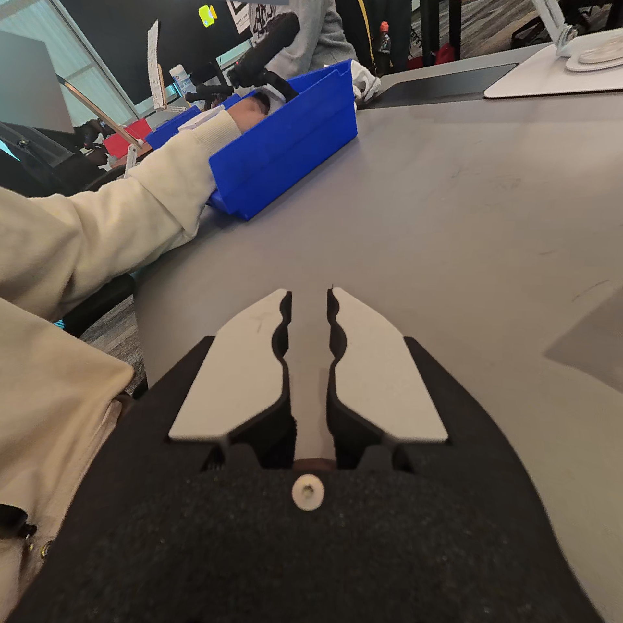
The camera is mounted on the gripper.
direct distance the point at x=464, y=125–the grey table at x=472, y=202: 0.18 meters
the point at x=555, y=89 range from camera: 0.32 meters
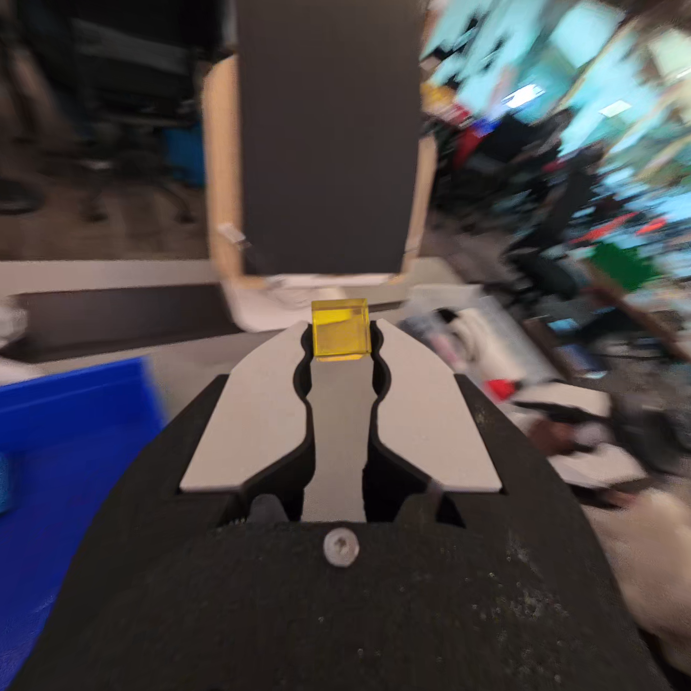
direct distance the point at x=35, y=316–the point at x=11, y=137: 2.03 meters
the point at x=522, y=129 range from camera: 2.36 meters
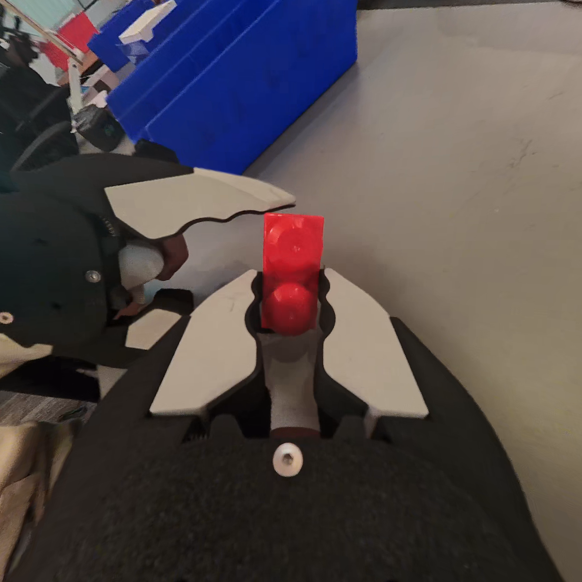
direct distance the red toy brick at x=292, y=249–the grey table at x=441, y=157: 0.19 meters
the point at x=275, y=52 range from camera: 0.25 meters
